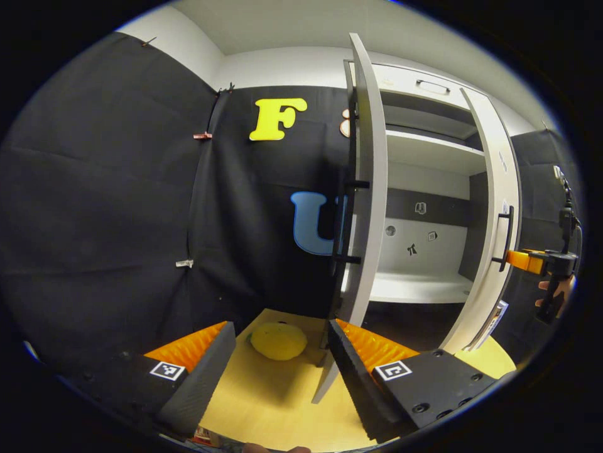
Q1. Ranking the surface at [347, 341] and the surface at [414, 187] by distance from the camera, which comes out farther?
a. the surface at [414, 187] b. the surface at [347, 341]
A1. a. the surface at [414, 187]

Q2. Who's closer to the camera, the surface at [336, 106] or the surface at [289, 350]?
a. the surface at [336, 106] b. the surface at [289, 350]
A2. b. the surface at [289, 350]

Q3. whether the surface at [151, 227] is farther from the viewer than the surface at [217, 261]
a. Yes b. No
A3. b. No

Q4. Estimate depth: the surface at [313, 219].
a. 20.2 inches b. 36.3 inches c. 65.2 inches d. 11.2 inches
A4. b. 36.3 inches

